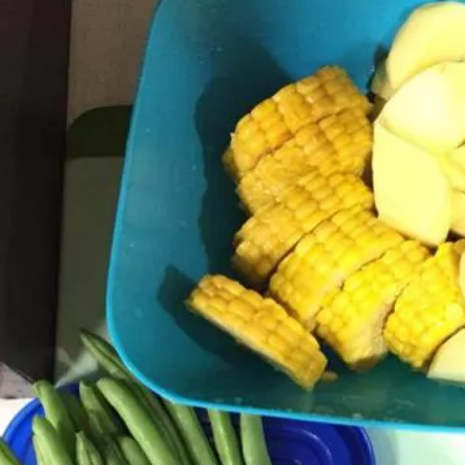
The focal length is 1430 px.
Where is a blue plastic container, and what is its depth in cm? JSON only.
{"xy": [287, 42], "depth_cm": 52.1}
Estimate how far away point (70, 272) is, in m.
0.557
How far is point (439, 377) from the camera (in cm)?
49.4
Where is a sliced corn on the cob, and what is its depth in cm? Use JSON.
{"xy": [291, 114], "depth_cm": 49.3}
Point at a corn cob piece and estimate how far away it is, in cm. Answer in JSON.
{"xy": [294, 220], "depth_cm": 49.1}
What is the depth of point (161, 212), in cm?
48.9
